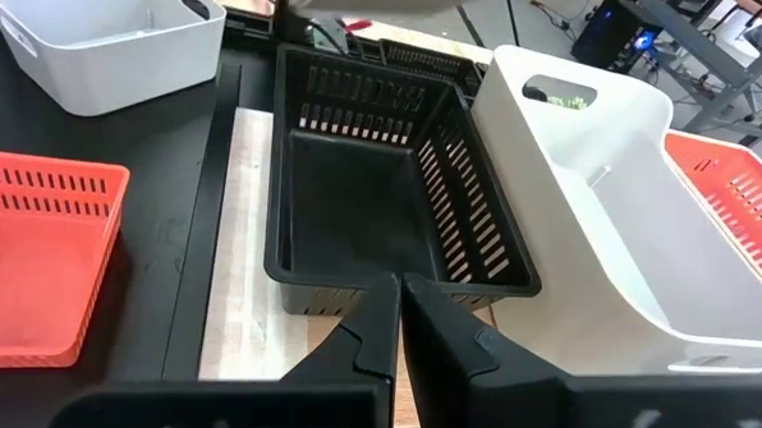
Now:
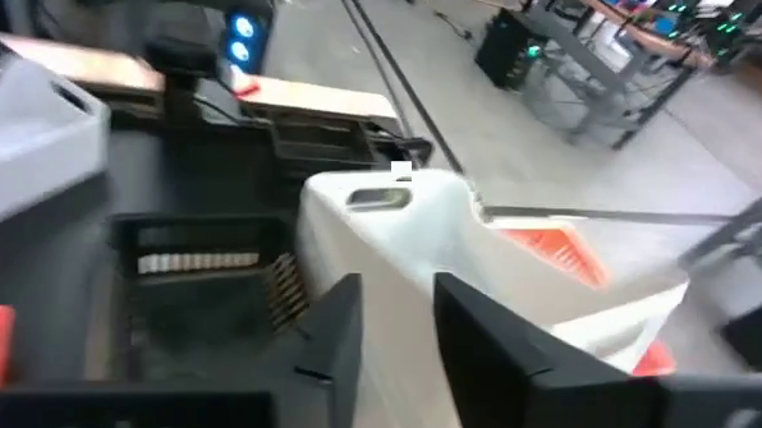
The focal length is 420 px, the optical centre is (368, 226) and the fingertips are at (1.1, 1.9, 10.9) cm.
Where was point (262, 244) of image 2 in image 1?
[421, 116]
